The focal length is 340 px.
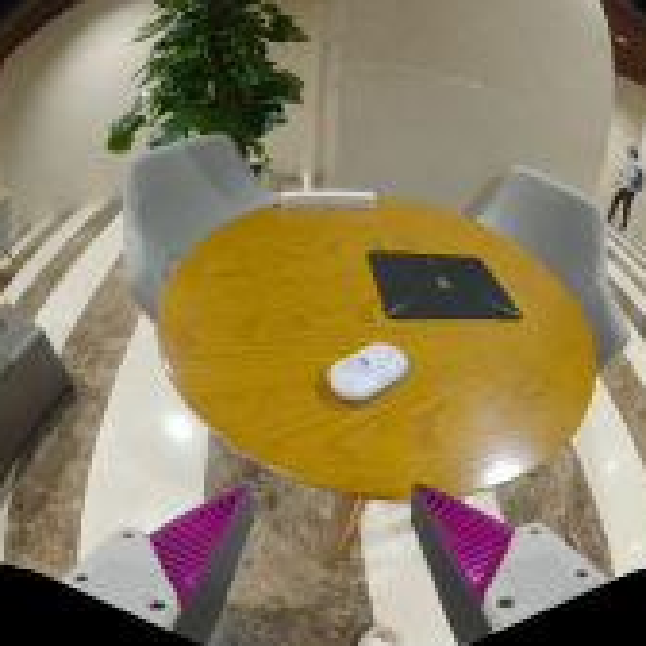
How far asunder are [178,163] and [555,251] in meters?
1.542

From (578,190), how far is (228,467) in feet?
6.811

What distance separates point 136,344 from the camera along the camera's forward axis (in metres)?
1.502

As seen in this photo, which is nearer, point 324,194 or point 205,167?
point 324,194

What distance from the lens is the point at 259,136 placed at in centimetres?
140.1

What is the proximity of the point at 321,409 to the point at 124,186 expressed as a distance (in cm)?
120.6

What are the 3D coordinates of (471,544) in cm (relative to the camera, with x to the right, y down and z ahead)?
(5.1, 7.5, 8.9)

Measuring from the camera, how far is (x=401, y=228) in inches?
28.94

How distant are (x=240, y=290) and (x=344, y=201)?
0.415m

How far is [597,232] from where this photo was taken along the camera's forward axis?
0.990m

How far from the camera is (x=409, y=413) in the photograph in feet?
1.215

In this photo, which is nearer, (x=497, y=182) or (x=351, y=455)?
(x=351, y=455)

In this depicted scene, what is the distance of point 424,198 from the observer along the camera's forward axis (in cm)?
130.0

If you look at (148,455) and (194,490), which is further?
(148,455)

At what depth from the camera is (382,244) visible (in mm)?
673

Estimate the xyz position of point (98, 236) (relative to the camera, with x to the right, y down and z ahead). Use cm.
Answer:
(-210.5, -88.3, 256.0)

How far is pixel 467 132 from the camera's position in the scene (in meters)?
1.113

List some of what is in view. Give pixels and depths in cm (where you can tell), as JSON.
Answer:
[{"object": "round wooden bench", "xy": [271, 321], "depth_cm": 48.6}, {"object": "floor", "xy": [136, 417], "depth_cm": 119.2}, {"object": "black square mat", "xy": [440, 286], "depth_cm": 56.3}, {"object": "leafy green plant", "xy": [213, 59]}, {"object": "white mouse", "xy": [367, 374], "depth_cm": 38.4}, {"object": "person", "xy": [624, 186]}]
